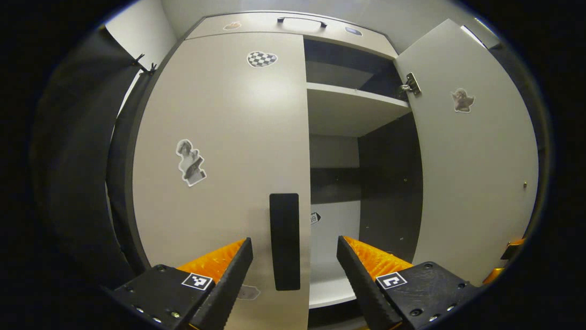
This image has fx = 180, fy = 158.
Q: Find out if the shelf at (356, 99) is farther than 100 millimetres from the camera
1. Yes
2. No
A: 1. Yes
Q: How far does the camera sit from pixel (341, 137)?
1. 295 millimetres
2. 104 millimetres
3. 496 millimetres
4. 175 millimetres
A: 3. 496 millimetres
Q: Work out which of pixel (295, 255) and pixel (345, 188) is closer to the camera.
1. pixel (345, 188)
2. pixel (295, 255)
A: 2. pixel (295, 255)
